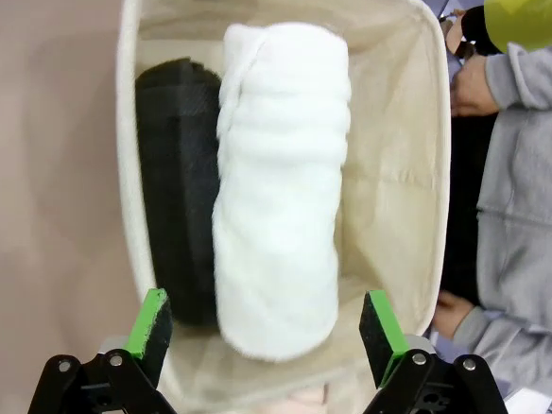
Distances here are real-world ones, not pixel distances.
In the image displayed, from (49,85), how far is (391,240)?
335mm

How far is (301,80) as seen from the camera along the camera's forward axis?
6.78 inches

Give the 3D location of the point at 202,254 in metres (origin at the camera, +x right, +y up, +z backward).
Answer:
(-0.051, -0.033, -0.234)

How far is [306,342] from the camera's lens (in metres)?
0.216

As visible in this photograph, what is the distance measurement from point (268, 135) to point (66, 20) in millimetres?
228

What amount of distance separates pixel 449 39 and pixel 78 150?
1560 millimetres

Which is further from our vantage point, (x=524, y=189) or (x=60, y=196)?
(x=524, y=189)

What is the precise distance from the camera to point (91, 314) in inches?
11.09

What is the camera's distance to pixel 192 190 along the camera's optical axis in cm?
22.1

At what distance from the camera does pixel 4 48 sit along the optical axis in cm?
21.1

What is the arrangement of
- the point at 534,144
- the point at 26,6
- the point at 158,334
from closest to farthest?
the point at 158,334 → the point at 26,6 → the point at 534,144

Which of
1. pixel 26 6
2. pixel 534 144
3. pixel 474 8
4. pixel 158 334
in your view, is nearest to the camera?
pixel 158 334

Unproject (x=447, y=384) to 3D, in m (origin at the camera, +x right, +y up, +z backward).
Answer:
(0.050, -0.051, -0.081)

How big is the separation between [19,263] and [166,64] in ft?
0.726

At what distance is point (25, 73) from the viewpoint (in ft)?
0.742

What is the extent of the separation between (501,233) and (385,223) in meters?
0.248

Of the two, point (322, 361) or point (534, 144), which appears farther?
point (534, 144)

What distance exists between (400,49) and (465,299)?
0.422 metres

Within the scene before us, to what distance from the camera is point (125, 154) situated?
15.4 cm

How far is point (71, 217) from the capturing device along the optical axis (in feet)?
0.868

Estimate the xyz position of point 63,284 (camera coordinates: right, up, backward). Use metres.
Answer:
(-0.196, -0.070, -0.268)

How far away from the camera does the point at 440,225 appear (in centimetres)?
24.6

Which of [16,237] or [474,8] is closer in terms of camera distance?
[16,237]
